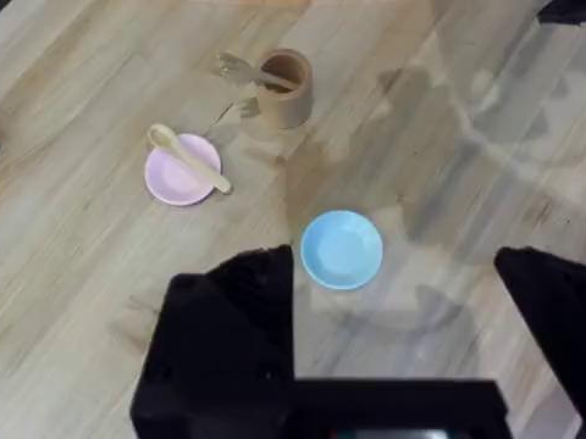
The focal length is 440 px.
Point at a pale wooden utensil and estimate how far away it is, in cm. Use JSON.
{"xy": [164, 138], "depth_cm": 46.7}
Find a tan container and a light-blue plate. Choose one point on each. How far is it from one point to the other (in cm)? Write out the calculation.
Tan container: pixel (286, 105), depth ≈ 43.5 cm
Light-blue plate: pixel (342, 239), depth ≈ 43.9 cm
Gap in the image plane ≈ 14.3 cm
Depth gap = 43.9 − 43.5 = 0.4 cm
Straight-line distance = √(gap in the image plane² + depth gap²) = √(14.3² + 0.4²) = 14.3 cm
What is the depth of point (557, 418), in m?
0.39
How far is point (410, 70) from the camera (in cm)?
49.3
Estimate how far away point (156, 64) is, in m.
0.51
